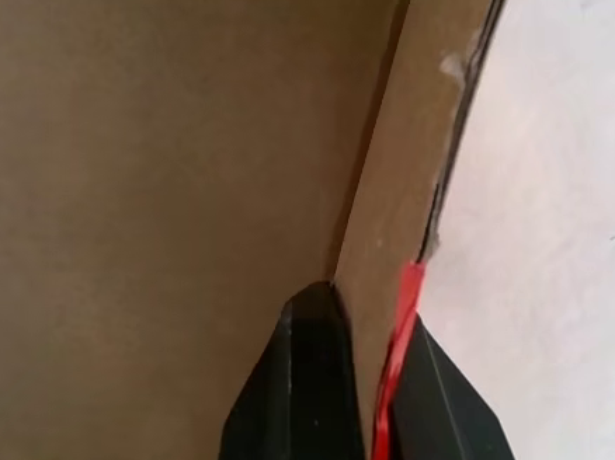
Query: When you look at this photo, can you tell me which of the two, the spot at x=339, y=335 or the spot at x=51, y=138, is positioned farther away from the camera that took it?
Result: the spot at x=51, y=138
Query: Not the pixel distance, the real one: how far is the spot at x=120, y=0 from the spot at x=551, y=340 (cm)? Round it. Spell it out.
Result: twelve centimetres
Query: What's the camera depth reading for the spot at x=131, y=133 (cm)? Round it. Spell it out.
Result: eleven centimetres
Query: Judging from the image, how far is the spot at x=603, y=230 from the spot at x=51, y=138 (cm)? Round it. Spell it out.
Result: twelve centimetres
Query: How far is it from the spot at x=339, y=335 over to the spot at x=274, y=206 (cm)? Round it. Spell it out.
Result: four centimetres
